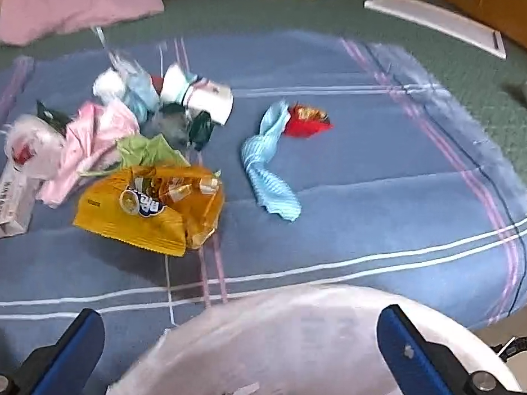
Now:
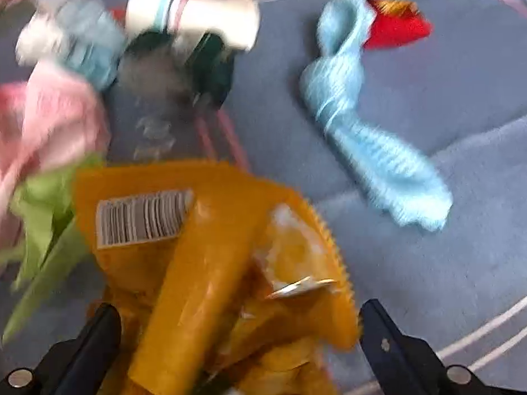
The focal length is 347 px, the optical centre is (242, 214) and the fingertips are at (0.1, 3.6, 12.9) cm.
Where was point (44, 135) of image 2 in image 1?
[116, 140]
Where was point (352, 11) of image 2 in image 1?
[280, 112]
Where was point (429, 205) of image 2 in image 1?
[286, 207]
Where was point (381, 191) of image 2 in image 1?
[262, 197]
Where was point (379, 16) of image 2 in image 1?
[293, 117]
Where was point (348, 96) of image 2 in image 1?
[262, 155]
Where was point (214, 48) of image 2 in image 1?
[204, 118]
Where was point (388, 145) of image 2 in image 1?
[272, 179]
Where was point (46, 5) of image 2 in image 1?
[122, 70]
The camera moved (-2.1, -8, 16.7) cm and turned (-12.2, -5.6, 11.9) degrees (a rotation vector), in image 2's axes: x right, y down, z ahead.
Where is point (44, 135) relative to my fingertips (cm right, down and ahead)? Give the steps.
Same point in image 1: (116, 140)
Lens distortion: too large to triangulate
Estimated depth ≈ 16.0 cm
Right of the camera ≈ -10.6 cm
Down from the camera ≈ -4.2 cm
From the fingertips = (right, down, depth) − fingertips = (-10.6, -4.2, 16.0) − (0.1, 3.6, 12.9) = (-10.7, -7.8, 3.1) cm
Would the fingertips close on that exact spot? no
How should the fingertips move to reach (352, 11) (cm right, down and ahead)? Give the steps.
Same point in image 1: (280, 112)
Lens distortion: too large to triangulate
Estimated depth ≈ 17.2 cm
Right of the camera ≈ 6.5 cm
Down from the camera ≈ -11.9 cm
From the fingertips = (right, down, depth) − fingertips = (6.5, -11.9, 17.2) − (0.1, 3.6, 12.9) = (6.4, -15.5, 4.3) cm
Would the fingertips close on that exact spot? no
